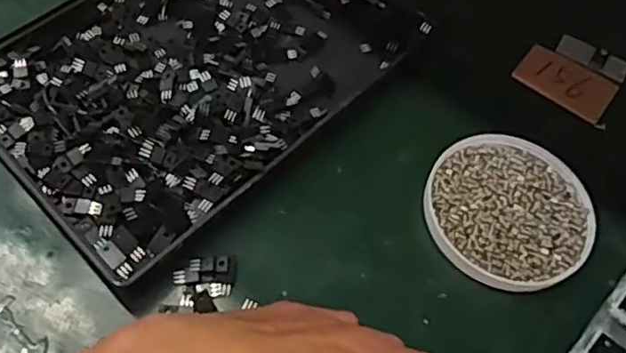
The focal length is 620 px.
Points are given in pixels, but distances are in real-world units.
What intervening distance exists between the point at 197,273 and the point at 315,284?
0.067 m

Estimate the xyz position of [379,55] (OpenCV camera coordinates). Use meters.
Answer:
(0.047, -0.087, 0.445)

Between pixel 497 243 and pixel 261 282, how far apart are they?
141 millimetres

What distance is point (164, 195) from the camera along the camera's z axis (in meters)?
0.361

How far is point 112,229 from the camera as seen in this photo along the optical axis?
0.346 meters

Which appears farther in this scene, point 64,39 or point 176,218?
point 64,39

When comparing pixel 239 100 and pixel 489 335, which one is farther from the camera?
pixel 239 100

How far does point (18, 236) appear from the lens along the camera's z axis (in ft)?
1.172

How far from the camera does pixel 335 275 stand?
36.5 centimetres

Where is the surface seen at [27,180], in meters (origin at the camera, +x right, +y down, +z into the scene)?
(-0.172, 0.003, 0.362)

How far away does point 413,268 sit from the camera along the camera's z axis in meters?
0.373

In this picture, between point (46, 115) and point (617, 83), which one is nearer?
point (46, 115)

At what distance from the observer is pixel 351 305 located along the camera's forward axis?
1.168 feet

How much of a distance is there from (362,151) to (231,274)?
0.394 ft

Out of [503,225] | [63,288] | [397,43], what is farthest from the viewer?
[397,43]

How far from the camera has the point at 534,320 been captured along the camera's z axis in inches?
14.34

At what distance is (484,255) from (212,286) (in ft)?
0.520

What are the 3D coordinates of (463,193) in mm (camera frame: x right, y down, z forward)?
(93, 10, 396)

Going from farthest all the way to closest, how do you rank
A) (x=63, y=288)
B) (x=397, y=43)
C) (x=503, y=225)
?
(x=397, y=43), (x=503, y=225), (x=63, y=288)

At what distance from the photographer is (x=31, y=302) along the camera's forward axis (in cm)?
33.9

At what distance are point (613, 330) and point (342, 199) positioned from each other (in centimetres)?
16.5

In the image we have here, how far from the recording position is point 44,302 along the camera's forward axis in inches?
13.38

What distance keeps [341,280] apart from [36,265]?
17.6 cm
